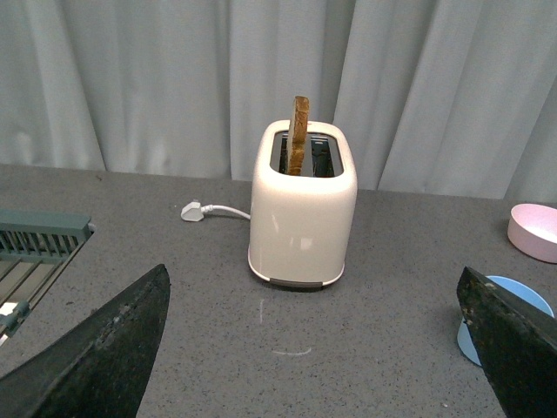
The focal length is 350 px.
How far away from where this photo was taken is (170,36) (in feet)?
1.946

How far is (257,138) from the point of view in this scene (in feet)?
2.256

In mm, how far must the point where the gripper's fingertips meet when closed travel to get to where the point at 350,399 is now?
312

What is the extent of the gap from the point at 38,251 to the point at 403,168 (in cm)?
68.8

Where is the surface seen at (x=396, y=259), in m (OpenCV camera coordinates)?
(0.185, 0.072, 0.543)

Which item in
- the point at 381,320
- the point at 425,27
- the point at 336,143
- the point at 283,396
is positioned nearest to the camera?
the point at 283,396

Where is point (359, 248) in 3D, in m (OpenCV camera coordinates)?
(0.131, 0.056, 0.561)

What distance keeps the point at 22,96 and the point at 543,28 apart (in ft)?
3.042

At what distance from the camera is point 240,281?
48.5 cm

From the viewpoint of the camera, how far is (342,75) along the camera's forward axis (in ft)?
1.983

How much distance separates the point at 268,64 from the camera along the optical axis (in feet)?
1.998

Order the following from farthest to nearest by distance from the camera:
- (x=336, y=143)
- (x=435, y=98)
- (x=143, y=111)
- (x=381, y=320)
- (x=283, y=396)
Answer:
(x=143, y=111) → (x=435, y=98) → (x=336, y=143) → (x=381, y=320) → (x=283, y=396)

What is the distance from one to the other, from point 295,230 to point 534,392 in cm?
34.8

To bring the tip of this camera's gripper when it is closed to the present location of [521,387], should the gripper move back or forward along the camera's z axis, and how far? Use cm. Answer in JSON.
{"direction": "back", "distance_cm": 2.5}

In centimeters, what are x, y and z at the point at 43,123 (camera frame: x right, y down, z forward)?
(-47.7, -18.4, 69.9)

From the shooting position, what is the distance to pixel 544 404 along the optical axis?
2.81 inches

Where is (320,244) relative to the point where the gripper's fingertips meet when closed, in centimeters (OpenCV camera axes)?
(4.2, 1.9, 32.8)

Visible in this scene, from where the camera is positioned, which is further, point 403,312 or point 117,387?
point 403,312

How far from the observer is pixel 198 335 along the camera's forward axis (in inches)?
16.09

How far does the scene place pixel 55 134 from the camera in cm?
70.5

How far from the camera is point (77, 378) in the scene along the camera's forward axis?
6.1cm

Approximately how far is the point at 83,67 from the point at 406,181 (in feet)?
2.170

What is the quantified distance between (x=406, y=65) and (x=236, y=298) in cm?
48.4

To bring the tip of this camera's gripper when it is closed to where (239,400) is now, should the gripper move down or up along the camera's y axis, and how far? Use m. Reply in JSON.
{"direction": "down", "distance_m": 0.169}

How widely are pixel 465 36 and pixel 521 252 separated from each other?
0.366m

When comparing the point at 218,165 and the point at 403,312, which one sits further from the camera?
the point at 218,165
